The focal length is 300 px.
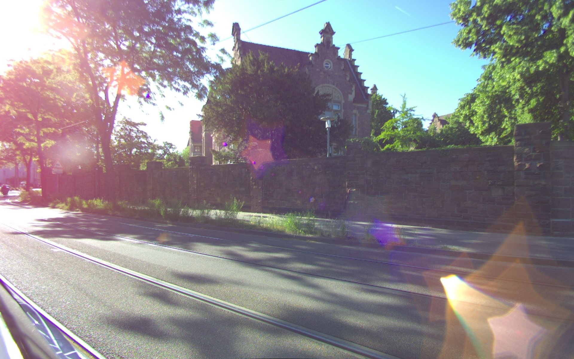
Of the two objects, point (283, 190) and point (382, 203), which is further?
point (283, 190)

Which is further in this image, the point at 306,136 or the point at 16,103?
the point at 16,103

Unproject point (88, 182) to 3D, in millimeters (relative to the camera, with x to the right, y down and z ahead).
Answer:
(-16944, 330, 26021)

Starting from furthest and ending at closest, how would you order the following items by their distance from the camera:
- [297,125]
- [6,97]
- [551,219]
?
[6,97] → [297,125] → [551,219]

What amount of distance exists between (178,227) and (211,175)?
5.20m

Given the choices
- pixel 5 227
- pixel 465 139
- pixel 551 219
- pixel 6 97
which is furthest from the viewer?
pixel 465 139

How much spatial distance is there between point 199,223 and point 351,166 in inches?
228

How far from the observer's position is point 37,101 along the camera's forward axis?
2053cm

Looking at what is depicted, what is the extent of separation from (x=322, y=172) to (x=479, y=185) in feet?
16.4

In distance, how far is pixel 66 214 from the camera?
16286 mm

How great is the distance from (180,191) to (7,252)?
10664 millimetres

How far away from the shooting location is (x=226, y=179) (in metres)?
14.9

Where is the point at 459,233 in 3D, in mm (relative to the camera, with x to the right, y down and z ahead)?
(4703, 1419, 7914)

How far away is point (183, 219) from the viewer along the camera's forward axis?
1108 cm

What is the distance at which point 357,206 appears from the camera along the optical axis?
1037 cm

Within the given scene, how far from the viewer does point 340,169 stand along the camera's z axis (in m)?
10.9

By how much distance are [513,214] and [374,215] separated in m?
3.69

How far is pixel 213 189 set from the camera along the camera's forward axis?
15.4 metres

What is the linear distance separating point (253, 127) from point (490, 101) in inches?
492

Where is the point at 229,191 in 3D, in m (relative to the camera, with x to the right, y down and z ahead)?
(-2.60, 0.59, 14.65)

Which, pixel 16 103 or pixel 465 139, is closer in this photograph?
pixel 16 103

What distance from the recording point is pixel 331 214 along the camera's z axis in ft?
36.0

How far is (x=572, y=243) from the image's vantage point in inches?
249
